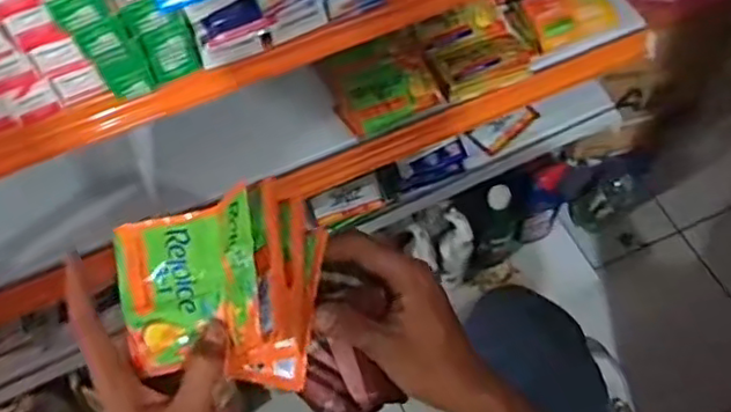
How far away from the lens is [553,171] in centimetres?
104.2

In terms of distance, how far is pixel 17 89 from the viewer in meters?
0.485

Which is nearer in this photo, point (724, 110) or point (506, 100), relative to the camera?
point (506, 100)

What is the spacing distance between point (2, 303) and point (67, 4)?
0.455 meters

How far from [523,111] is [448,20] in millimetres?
190

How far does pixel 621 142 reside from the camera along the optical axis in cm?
111.2

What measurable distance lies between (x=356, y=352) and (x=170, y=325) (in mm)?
116

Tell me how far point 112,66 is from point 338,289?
21.4 centimetres

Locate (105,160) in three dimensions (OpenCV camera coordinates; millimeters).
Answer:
(-255, -45, 702)

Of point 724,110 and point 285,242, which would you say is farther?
point 724,110

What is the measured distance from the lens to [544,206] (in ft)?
3.710

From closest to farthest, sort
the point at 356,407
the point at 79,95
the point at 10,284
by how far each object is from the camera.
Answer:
the point at 356,407 < the point at 79,95 < the point at 10,284

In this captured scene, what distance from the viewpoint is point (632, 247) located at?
132.6 cm

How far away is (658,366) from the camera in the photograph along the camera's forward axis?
138.9 centimetres

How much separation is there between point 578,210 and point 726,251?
0.268 meters

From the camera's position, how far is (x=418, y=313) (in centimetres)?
44.5

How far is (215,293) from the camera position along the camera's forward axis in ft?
1.459

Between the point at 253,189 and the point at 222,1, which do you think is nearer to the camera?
the point at 253,189

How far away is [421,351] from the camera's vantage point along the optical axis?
1.456ft

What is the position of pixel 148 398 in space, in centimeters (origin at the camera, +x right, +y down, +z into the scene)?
(-12.5, 11.1, 41.2)

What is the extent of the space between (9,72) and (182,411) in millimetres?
253

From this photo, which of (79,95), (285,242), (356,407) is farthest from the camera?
(79,95)

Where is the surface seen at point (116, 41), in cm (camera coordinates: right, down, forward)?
(-16.2, -10.7, 46.3)
